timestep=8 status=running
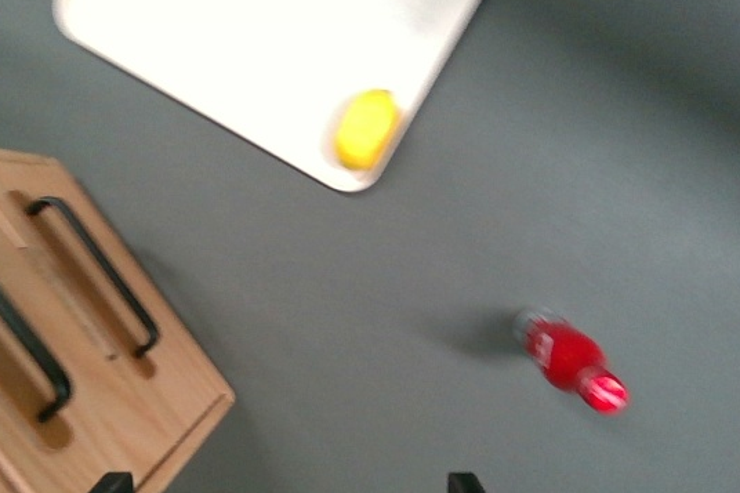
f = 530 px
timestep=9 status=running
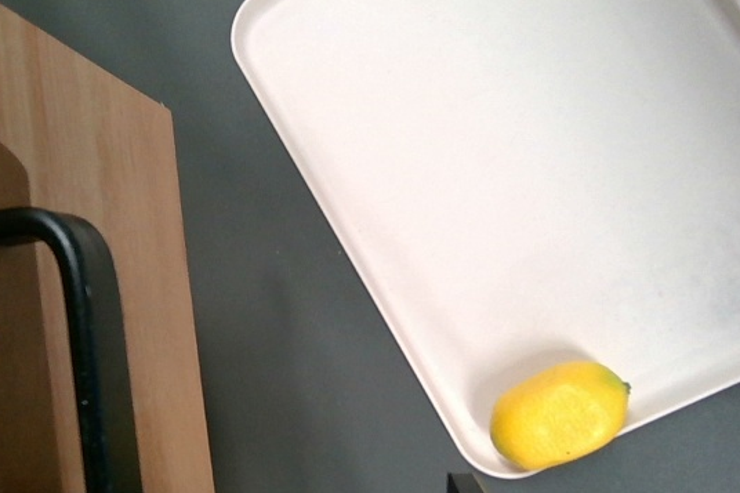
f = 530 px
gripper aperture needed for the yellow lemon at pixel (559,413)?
~52 millimetres.

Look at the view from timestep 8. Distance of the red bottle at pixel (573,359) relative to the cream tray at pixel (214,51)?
~461 millimetres.

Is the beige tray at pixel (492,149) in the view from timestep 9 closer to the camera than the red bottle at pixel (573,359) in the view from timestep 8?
Yes.

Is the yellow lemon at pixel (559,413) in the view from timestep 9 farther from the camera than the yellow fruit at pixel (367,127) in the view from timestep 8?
No.

